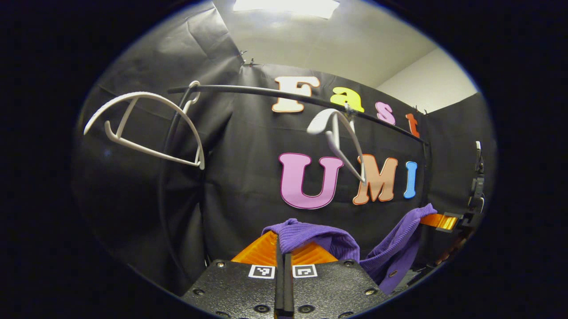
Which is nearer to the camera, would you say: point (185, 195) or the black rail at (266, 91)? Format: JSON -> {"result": "black rail at (266, 91)"}
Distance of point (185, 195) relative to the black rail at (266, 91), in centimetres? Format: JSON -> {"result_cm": 47.8}
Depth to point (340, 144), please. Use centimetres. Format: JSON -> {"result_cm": 62.5}
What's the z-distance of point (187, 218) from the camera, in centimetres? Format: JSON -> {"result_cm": 41.7}
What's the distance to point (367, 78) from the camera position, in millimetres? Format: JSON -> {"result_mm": 1558}
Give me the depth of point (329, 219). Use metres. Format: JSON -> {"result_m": 0.570}
